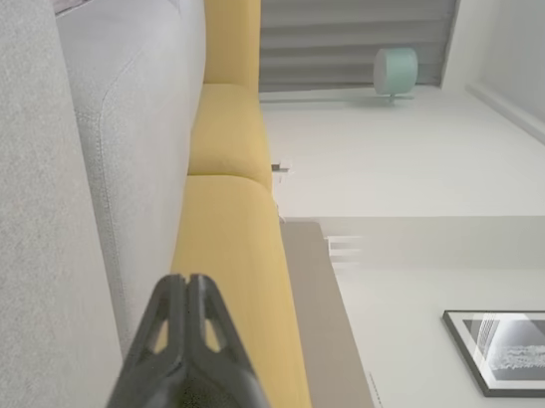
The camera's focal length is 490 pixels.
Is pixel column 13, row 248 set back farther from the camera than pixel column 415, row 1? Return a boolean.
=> False
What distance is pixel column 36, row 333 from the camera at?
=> Roughly 0.3 metres
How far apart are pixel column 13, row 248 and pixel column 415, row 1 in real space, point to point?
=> Roughly 4.0 metres
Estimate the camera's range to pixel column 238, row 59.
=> Roughly 2.9 metres
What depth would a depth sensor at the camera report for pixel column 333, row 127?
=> Roughly 3.2 metres
